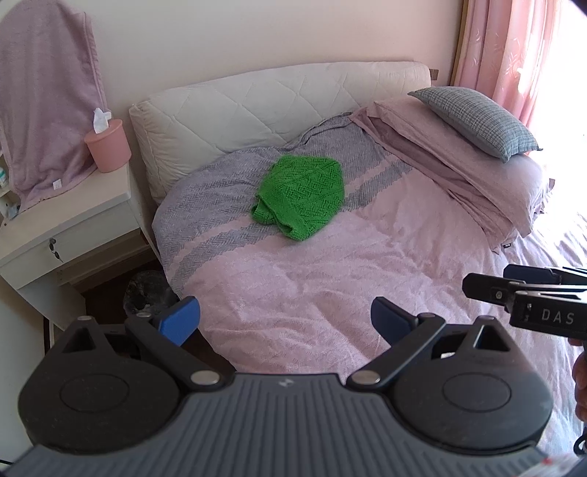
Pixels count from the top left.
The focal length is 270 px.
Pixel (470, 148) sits 70.7 cm from the camera.
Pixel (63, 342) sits 6.4 cm from the camera.
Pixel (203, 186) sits 78.6 cm from the camera.
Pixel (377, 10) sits 93.1 cm from the camera.
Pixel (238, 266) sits 58.7 cm from the camera.
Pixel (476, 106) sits 65.4 cm from the camera.
